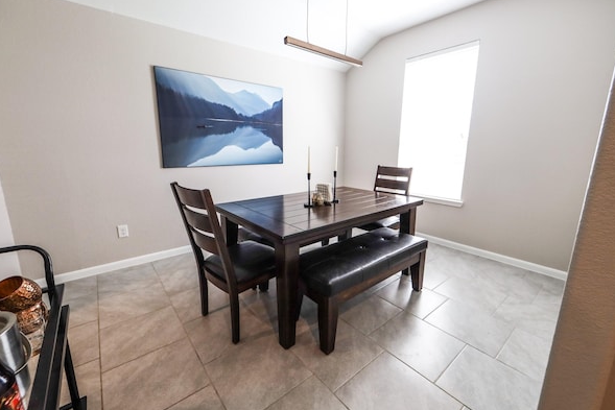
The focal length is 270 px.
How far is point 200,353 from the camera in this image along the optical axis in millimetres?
1546

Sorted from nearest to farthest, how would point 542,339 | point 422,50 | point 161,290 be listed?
point 542,339 < point 161,290 < point 422,50

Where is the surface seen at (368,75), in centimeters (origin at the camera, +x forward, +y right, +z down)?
(358, 83, -176)

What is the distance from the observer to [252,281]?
62.1 inches

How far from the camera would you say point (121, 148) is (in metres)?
2.37

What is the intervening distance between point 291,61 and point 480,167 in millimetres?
2489

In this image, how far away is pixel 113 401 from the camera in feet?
4.18

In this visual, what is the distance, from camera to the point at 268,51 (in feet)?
9.97

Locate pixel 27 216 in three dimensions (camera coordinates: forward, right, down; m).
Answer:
(2.09, -2.14, 0.09)

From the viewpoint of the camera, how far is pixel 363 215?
1761mm

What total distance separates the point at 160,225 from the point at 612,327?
302cm

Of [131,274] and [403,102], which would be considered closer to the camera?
[131,274]

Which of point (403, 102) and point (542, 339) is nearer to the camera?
point (542, 339)

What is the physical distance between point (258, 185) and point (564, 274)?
313 cm

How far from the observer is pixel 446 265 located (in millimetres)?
2600

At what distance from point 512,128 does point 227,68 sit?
2876 millimetres

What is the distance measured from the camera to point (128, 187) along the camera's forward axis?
247 cm

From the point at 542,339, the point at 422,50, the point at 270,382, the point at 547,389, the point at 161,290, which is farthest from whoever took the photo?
the point at 422,50

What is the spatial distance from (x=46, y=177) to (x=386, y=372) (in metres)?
2.76

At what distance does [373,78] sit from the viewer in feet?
11.6

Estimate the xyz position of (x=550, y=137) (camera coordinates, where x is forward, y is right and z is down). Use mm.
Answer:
(2258, 2105, -589)

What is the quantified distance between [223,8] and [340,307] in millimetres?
2759

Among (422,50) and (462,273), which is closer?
(462,273)
